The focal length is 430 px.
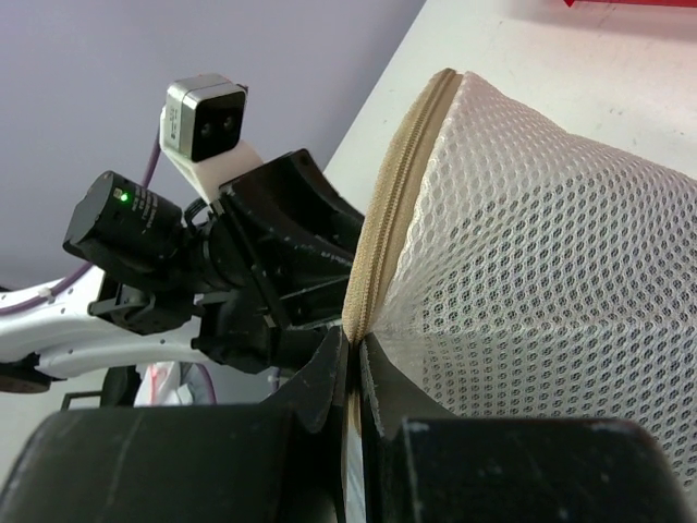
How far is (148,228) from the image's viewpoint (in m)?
0.271

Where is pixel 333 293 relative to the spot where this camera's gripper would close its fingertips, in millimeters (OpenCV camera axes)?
(-12, -4, 95)

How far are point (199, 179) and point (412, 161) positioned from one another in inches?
6.34

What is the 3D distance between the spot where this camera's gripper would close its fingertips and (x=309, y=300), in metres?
0.105

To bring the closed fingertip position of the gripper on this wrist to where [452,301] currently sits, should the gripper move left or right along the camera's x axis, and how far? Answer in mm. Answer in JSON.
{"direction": "right", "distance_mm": 32}

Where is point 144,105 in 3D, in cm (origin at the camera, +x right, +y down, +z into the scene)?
(-29.5, -22.6, 58.8)

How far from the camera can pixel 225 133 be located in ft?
0.829

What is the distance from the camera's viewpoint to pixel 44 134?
1.863 ft

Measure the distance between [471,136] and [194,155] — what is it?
6.58 inches

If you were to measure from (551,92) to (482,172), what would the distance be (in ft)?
0.998

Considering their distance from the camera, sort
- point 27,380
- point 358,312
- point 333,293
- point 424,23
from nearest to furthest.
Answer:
point 358,312 → point 333,293 → point 27,380 → point 424,23

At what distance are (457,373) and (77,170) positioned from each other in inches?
26.06

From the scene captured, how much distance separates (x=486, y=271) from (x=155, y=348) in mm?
406

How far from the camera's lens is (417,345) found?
13.6cm

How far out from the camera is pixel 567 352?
14.3 centimetres

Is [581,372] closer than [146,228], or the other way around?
[581,372]

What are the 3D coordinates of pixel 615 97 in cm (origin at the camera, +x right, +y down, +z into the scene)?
(20.1, -13.3, 33.0)

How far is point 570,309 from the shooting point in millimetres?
143

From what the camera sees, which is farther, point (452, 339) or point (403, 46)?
point (403, 46)

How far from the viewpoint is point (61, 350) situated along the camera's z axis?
44.7 cm

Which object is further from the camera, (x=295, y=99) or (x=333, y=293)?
(x=295, y=99)

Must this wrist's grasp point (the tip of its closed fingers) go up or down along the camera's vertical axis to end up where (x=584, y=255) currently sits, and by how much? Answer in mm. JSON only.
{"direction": "up", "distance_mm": 22}

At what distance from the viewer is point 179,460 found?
0.031 meters

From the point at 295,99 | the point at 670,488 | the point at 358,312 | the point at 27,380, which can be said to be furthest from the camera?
the point at 295,99

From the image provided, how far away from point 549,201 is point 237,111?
0.189 metres

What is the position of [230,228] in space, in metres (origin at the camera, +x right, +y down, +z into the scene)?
(-0.072, -0.023, 0.243)

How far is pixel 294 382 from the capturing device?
8.9cm
